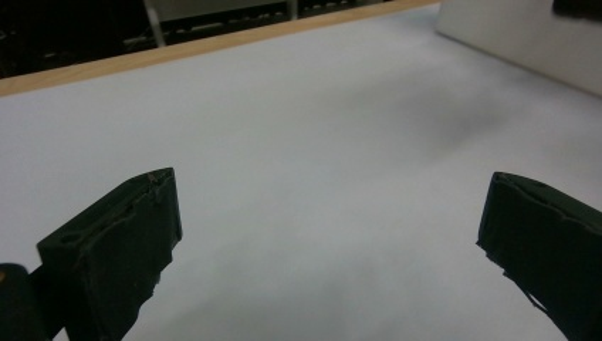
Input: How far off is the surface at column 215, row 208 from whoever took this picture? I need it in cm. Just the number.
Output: 20.8
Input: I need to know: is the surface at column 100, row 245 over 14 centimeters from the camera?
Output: No
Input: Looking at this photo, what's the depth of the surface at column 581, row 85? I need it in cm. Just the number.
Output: 32.0
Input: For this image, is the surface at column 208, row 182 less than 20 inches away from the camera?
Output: Yes
